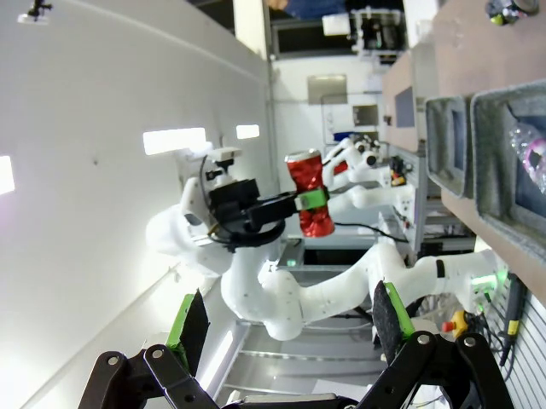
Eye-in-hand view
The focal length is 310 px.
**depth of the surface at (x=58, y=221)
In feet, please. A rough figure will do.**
5 ft

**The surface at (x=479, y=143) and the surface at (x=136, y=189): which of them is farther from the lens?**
the surface at (x=136, y=189)

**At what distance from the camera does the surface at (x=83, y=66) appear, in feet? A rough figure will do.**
5 ft

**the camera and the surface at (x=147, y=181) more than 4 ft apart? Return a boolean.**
true

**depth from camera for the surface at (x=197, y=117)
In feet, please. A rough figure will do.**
10 ft

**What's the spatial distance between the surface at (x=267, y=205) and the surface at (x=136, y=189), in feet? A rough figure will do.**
7 ft

